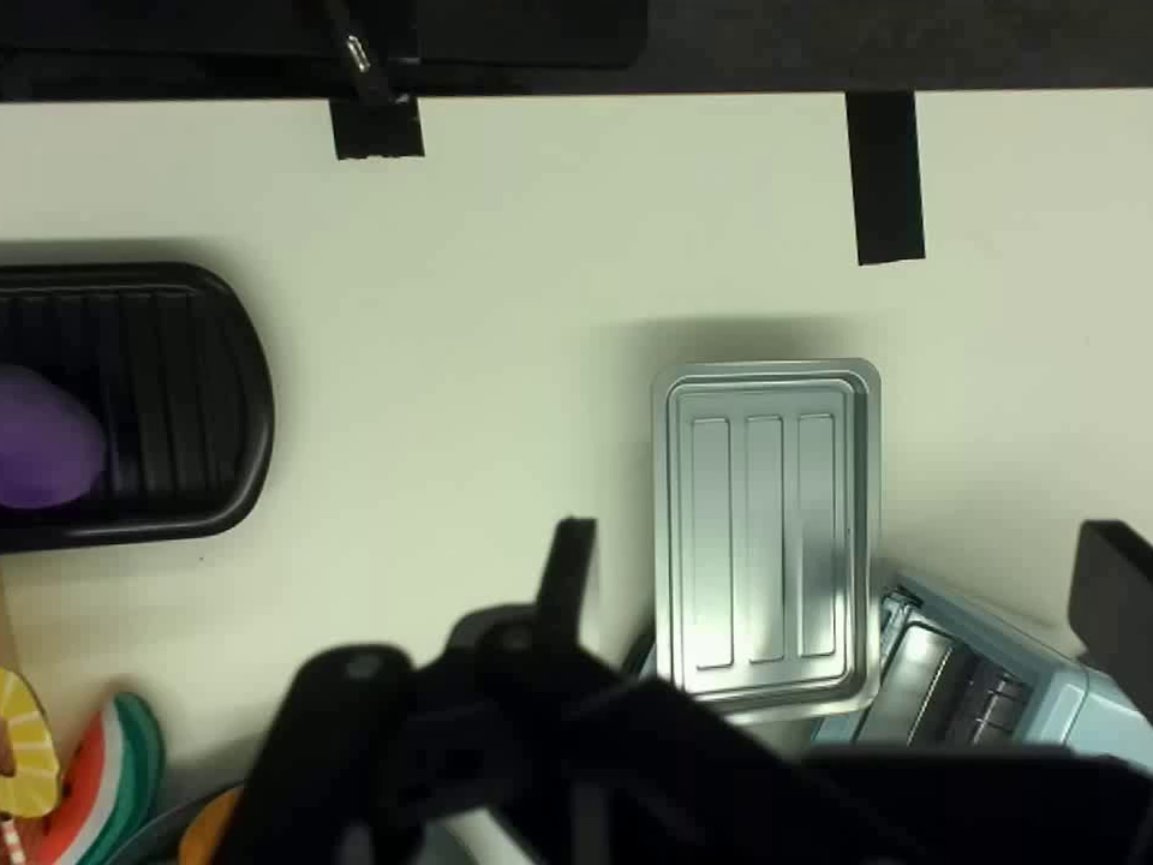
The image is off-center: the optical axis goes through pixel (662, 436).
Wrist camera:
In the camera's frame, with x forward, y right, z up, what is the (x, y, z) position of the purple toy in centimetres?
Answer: 44.1, -32.6, 0.1
